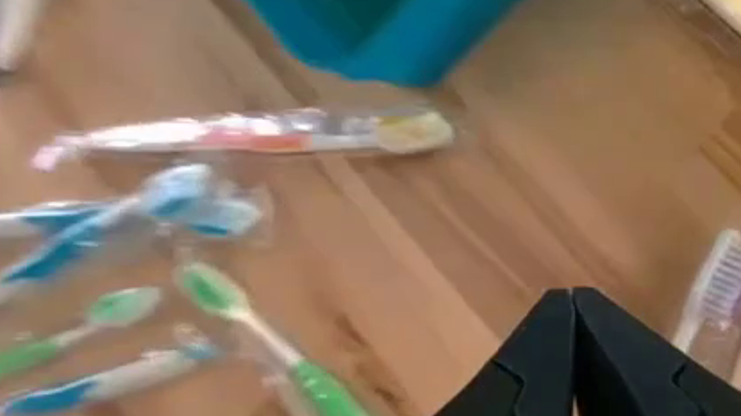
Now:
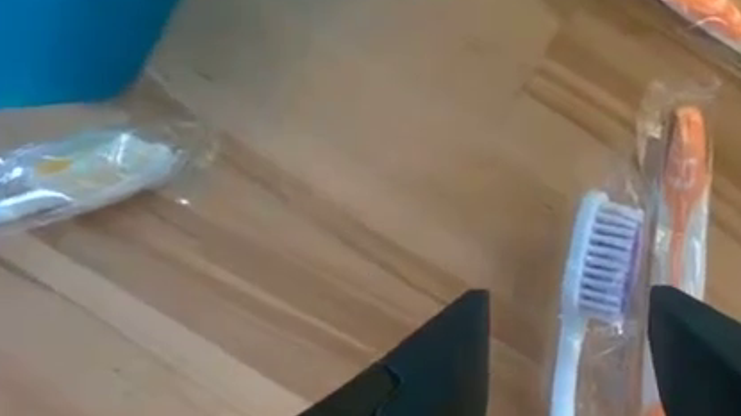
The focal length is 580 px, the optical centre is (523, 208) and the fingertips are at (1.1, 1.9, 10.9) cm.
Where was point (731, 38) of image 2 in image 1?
out of view
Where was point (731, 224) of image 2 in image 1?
out of view
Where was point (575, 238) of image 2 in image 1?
[710, 258]
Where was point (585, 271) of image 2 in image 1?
[710, 282]
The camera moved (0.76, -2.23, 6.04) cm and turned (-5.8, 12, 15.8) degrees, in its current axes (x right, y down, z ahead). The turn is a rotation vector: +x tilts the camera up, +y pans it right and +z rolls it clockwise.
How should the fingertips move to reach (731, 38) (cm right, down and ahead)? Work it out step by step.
Same point in image 1: out of view, so can't triangulate
Depth ≈ 14.4 cm
Right of the camera = (x - centre x) · depth / focal length = (731 - 523) · 14.4 / 580 = 5.2 cm
Down from the camera = (y - centre y) · depth / focal length = (38 - 208) · 14.4 / 580 = -4.2 cm
Offset = (right, down, depth) - fingertips = (5.2, -4.2, 14.4) - (1.1, 1.9, 10.9) = (4.1, -6.1, 3.5) cm
Is that point where the fingertips would close? no
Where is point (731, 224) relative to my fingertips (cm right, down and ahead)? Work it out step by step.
Same point in image 1: out of view, so can't triangulate
Depth ≈ 15.1 cm
Right of the camera = (x - centre x) · depth / focal length = (731 - 523) · 15.1 / 580 = 5.4 cm
Down from the camera = (y - centre y) · depth / focal length = (224 - 208) · 15.1 / 580 = 0.4 cm
Offset = (right, down, depth) - fingertips = (5.4, 0.4, 15.1) - (1.1, 1.9, 10.9) = (4.3, -1.5, 4.2) cm
Is that point where the fingertips would close? no
